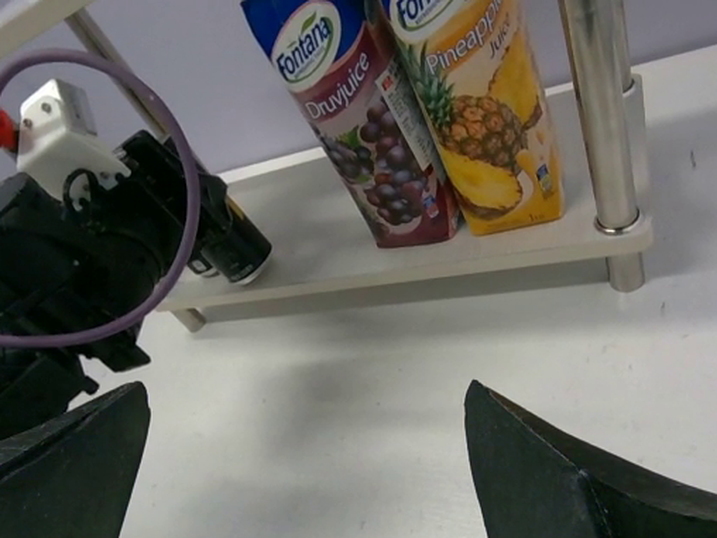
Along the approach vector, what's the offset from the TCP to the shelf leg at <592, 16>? 22.3 centimetres
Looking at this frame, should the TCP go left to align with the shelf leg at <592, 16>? no
